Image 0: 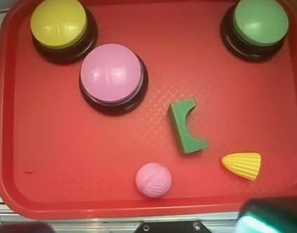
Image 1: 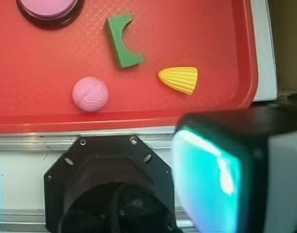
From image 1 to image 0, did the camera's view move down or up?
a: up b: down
a

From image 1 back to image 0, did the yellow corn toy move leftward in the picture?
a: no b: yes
a

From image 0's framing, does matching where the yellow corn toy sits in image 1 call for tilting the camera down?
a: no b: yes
b

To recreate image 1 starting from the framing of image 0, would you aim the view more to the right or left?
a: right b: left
a

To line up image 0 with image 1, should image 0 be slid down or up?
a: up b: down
a

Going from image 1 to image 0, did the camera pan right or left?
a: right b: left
b

